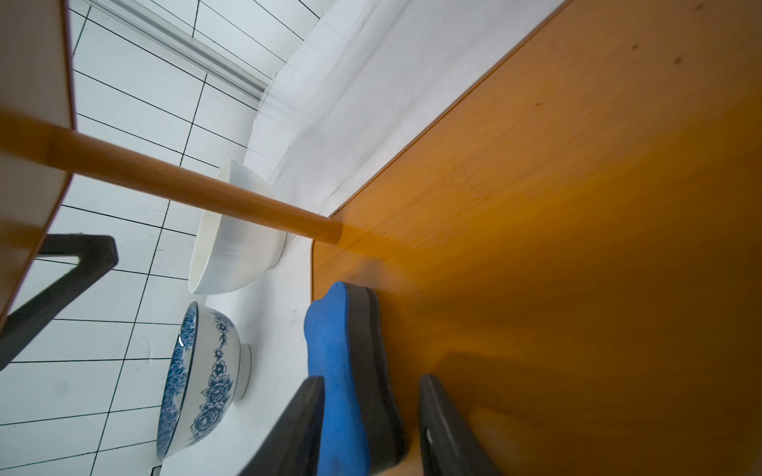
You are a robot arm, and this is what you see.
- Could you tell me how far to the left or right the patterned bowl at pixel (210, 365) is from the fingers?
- left by 13.1 cm
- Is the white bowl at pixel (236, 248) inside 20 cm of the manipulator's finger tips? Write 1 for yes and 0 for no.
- 1
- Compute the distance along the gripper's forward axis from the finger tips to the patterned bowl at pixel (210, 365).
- around 8.6 cm
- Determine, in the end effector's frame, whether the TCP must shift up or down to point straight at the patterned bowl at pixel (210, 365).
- down
